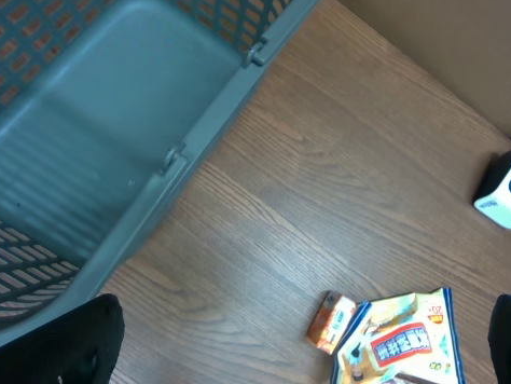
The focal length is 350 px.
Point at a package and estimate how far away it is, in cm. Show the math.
Pixel: (398, 350)
Edge pixels: (343, 335), (456, 335)
Span in the image = 456 − 343 = 113 px
Real span ≈ 16.7 cm
Depth = focal length × real span / span in the image = 350 × 16.7 / 113 = 51.7 cm
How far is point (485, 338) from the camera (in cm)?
8.6
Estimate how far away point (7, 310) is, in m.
0.235
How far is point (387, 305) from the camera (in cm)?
52.7
